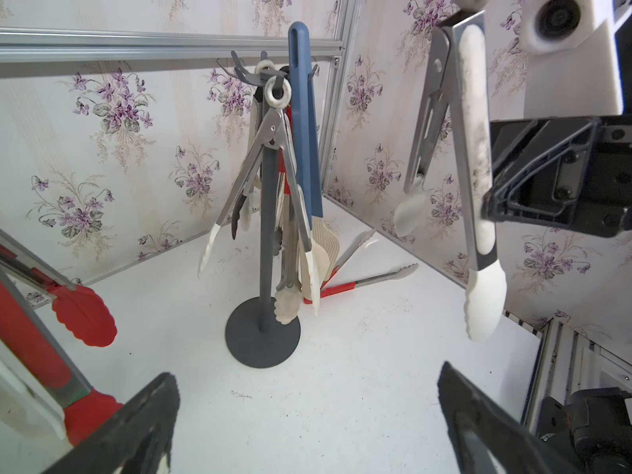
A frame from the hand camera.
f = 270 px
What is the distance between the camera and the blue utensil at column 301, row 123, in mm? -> Approx. 246 millimetres
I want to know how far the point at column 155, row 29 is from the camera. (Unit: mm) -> Approx. 438 millimetres
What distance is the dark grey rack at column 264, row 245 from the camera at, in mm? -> Approx. 376 millimetres
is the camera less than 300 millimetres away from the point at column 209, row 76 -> No
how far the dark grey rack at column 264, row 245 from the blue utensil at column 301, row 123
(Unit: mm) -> Approx. 181 millimetres
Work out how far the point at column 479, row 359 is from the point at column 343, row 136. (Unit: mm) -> Approx. 664 millimetres
